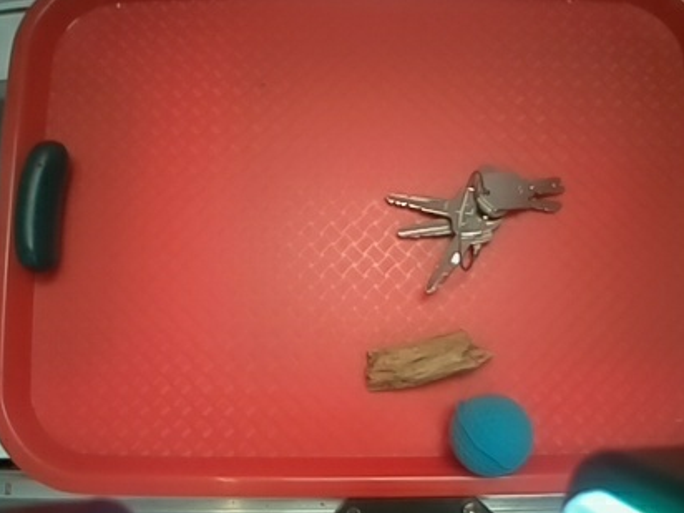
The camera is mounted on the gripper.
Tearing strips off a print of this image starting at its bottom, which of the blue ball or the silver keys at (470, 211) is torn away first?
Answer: the blue ball
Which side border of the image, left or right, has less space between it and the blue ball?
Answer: right
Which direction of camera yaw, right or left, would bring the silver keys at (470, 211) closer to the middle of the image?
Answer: right
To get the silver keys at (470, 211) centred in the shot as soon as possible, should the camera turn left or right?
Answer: right
